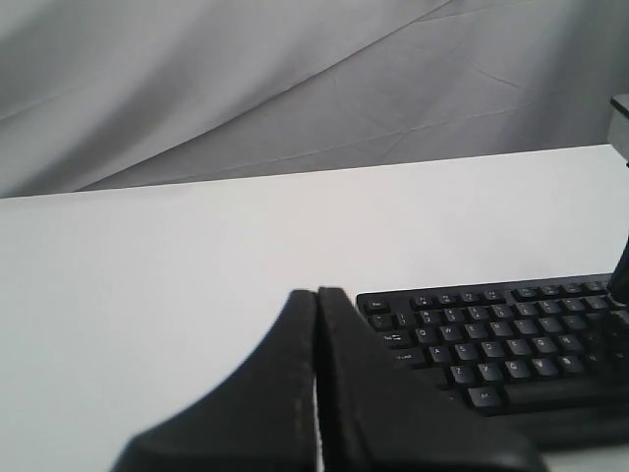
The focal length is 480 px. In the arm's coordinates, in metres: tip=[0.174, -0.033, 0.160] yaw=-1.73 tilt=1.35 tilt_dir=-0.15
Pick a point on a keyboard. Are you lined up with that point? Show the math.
Keyboard: pixel (491, 344)
Going straight down, the gripper lands: below the picture
Gap right in the picture ≈ 0.122 m
Gap up in the picture ≈ 0.157 m
Picture right, in the arm's axes = (cos(yaw), sin(yaw)) = (cos(-1.73), sin(-1.73)) = (-0.159, -0.987)
Picture up, in the arm's axes = (-sin(yaw), cos(yaw)) = (0.987, -0.159)
Move = gap right × picture right + gap up × picture up = 0.122 × (-0.159, -0.987) + 0.157 × (0.987, -0.159) = (0.136, -0.145) m
Goal = tip + move = (0.174, -0.033) + (0.136, -0.145) = (0.310, -0.178) m
Length of the move = √(0.136² + (-0.145)²) = 0.199 m
Lined up (within 0.02 m)? 0.199 ≥ 0.02, so no
